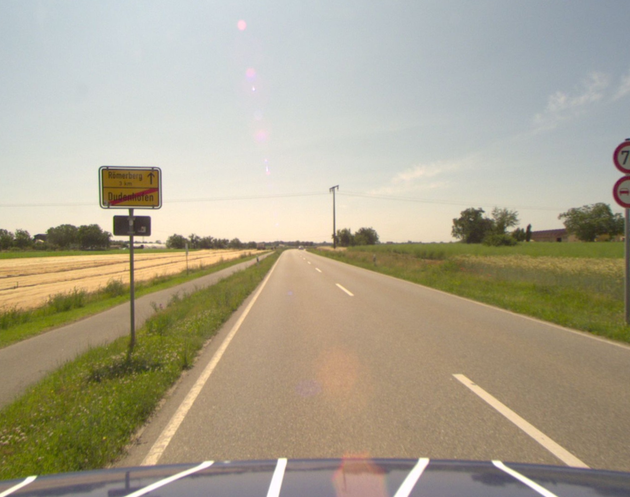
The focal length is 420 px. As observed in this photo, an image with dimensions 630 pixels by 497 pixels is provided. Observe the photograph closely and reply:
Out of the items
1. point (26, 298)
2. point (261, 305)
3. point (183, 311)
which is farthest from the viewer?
point (26, 298)

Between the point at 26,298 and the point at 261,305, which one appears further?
the point at 26,298

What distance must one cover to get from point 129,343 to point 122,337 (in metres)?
1.75

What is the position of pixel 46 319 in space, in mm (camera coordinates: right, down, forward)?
(-7955, 2088, 11740)

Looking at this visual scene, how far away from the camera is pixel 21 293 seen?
76.5 ft

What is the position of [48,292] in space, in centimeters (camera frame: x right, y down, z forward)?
(-1556, 255, 2317)

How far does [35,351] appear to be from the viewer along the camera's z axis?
8247mm

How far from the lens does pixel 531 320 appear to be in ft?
30.7

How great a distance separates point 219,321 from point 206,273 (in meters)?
23.3

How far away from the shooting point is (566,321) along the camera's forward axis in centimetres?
919

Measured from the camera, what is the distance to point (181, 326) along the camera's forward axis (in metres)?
8.57

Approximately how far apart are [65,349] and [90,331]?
1.87 metres

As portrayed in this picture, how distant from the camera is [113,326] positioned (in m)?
10.9

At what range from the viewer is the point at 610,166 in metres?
7.62

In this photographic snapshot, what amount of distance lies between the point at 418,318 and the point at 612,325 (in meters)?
3.52

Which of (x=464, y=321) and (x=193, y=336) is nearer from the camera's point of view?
(x=193, y=336)

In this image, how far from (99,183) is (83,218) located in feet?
1.94

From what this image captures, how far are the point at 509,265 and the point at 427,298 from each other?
5.55 m

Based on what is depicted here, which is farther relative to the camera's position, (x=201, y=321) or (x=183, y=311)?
(x=183, y=311)

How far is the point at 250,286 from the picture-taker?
15857 millimetres

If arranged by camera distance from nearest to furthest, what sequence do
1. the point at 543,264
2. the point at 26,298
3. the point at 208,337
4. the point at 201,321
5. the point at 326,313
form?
the point at 208,337
the point at 201,321
the point at 326,313
the point at 543,264
the point at 26,298

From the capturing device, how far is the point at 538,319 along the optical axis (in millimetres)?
9347

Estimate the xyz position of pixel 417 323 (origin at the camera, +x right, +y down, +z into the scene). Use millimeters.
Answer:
(2088, 1570, 8950)
